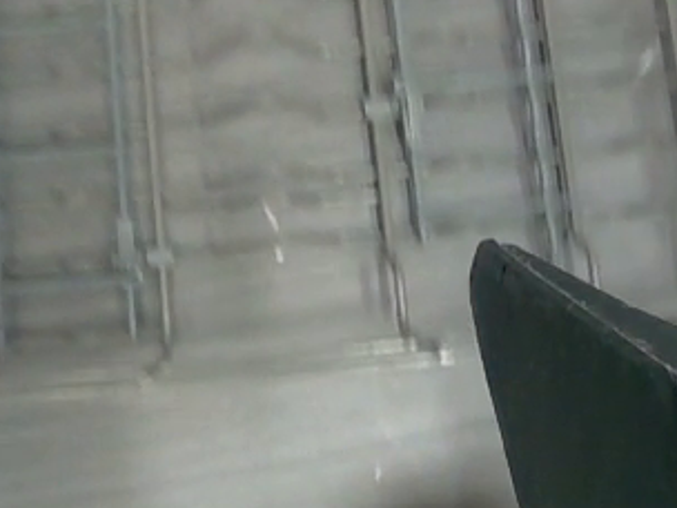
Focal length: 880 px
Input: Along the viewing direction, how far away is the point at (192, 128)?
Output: 38.8 cm or so.
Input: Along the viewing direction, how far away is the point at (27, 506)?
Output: 37.5 cm or so.
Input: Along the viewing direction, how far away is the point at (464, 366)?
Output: 39.8 cm or so.
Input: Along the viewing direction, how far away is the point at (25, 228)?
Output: 37.7 cm or so.
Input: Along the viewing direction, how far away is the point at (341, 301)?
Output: 39.3 cm or so.
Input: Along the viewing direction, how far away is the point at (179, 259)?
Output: 38.5 cm or so.
